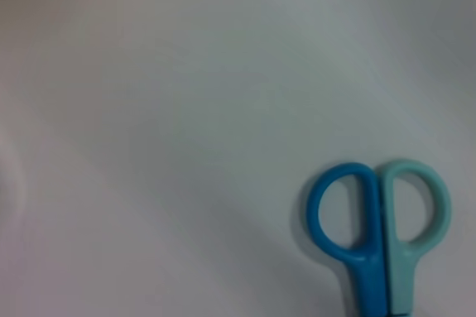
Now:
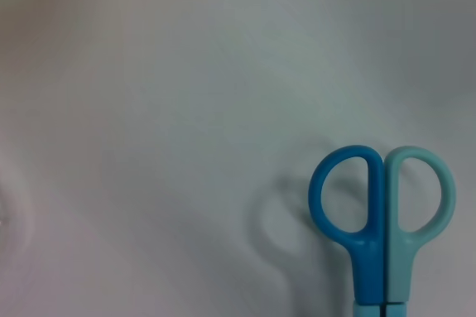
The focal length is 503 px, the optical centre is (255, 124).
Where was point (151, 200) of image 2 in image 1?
[150, 170]
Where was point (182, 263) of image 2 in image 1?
[184, 238]
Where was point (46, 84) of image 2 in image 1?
[34, 43]
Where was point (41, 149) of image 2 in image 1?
[30, 114]
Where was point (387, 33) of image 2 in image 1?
out of view
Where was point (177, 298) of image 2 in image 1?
[179, 275]
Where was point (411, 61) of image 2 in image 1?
[440, 16]
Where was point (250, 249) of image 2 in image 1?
[257, 224]
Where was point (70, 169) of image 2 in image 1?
[62, 136]
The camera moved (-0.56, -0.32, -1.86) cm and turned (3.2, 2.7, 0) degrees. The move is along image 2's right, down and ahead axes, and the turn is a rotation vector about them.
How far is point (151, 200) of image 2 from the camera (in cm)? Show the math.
Same point in image 1: (150, 170)
Lens distortion: small
Without the rotation = (150, 170) rotated by (-3.2, -2.7, 0) degrees = (124, 199)
Shift in x = 124 − 151 = -27 px
Pixels from centre = 124 − 255 = -131 px
Depth = (focal length × move right − pixels from centre × move ahead) / shift = (503 × (-0.56) − (-131) × (-1.86)) / (-27) = (-281.68 − 243.66) / (-27) = -525.34 / (-27) = 19.5 cm
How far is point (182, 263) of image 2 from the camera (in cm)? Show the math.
Same point in image 1: (184, 238)
Lens distortion: small
Without the rotation = (184, 238) rotated by (-3.2, -2.7, 0) degrees = (158, 269)
Shift in x = 158 − 182 = -24 px
Pixels from centre = 158 − 255 = -97 px
Depth = (focal length × move right − pixels from centre × move ahead) / shift = (503 × (-0.56) − (-97) × (-1.86)) / (-24) = (-281.68 − 180.42) / (-24) = -462.1 / (-24) = 19.3 cm
